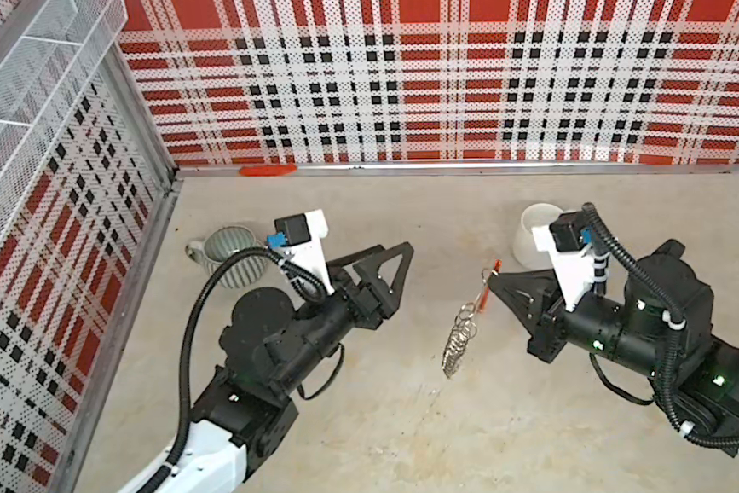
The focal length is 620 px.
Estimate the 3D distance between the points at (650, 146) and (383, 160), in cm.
54.8
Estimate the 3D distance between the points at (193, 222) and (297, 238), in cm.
60.7
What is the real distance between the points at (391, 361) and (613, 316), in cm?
45.9
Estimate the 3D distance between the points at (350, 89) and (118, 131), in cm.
42.5
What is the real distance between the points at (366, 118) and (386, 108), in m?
0.045
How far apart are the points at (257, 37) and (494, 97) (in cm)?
43.9
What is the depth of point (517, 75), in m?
1.152
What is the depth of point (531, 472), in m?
0.866
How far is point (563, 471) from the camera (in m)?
0.863
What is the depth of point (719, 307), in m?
1.031
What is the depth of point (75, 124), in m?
1.005
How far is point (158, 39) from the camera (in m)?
1.064
